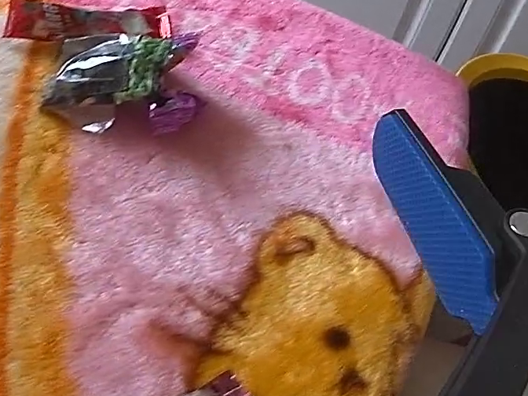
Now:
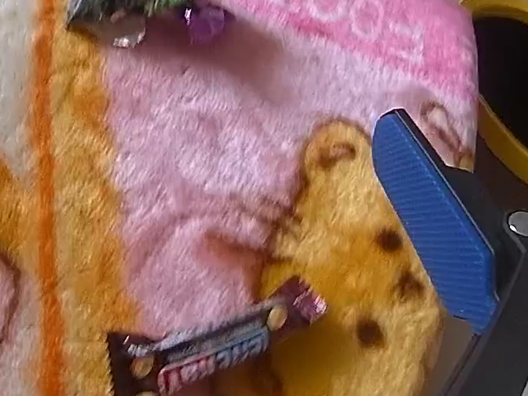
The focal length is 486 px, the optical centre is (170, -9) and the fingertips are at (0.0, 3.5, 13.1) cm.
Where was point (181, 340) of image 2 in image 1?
out of view
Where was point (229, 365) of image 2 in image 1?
out of view
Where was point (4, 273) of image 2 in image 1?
out of view
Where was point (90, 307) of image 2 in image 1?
[33, 379]
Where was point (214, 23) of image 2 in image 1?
[181, 114]
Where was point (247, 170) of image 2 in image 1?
[200, 262]
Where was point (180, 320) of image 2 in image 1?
out of view
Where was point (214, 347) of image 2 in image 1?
out of view
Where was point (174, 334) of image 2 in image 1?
out of view
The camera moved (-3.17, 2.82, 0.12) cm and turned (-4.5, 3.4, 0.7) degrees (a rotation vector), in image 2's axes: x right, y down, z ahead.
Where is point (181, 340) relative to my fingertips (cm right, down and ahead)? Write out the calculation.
Match in image 1: out of view, so can't triangulate
Depth by eye ≈ 12.8 cm
Right of the camera ≈ 0.4 cm
Down from the camera ≈ 11.4 cm
Offset = (right, down, depth) - fingertips = (0.4, 11.4, 12.8) - (0.0, 3.5, 13.1) = (0.4, 7.9, -0.3) cm
Is that point where the fingertips would close? no
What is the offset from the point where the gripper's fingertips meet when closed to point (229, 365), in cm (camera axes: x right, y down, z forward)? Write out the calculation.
Match in image 1: out of view, so can't triangulate
Depth by eye ≈ 12.3 cm
Right of the camera ≈ 1.9 cm
Down from the camera ≈ 12.3 cm
Offset = (right, down, depth) - fingertips = (1.9, 12.3, 12.3) - (0.0, 3.5, 13.1) = (1.9, 8.8, -0.8) cm
Is that point where the fingertips would close? no
